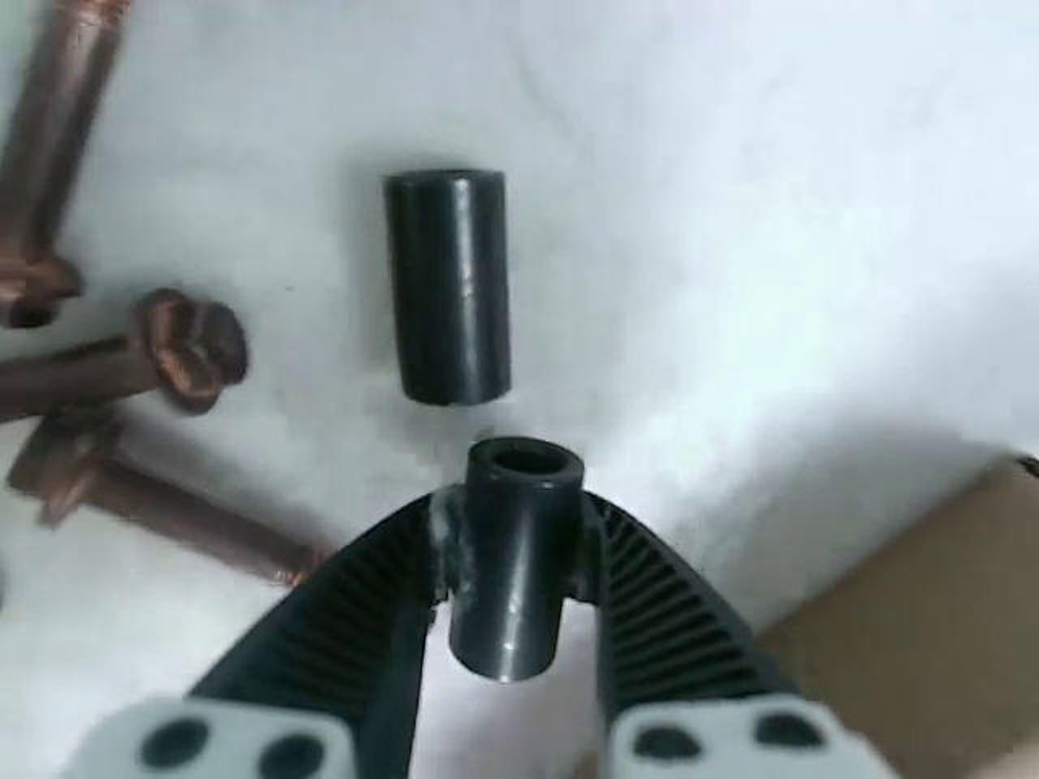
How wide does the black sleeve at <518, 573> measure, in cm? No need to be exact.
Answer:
2 cm
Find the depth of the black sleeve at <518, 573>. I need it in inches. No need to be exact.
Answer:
4 in
